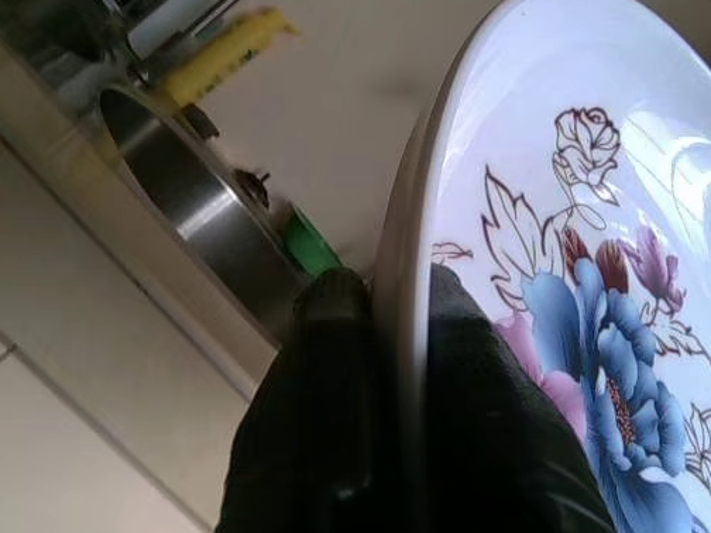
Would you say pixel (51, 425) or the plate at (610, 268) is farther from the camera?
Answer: pixel (51, 425)
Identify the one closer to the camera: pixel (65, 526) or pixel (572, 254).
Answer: pixel (572, 254)
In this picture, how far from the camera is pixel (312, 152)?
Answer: 83.7 cm
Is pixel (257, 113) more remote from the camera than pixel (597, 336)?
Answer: yes
